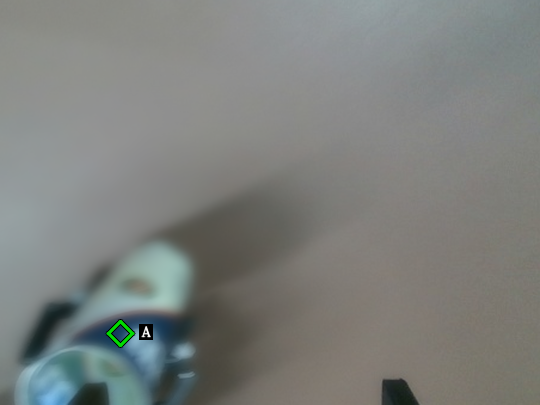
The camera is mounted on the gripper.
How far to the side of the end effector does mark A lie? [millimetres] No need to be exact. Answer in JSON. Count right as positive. {"right_mm": -93}
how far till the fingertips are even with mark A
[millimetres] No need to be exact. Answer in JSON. {"value_mm": 141}
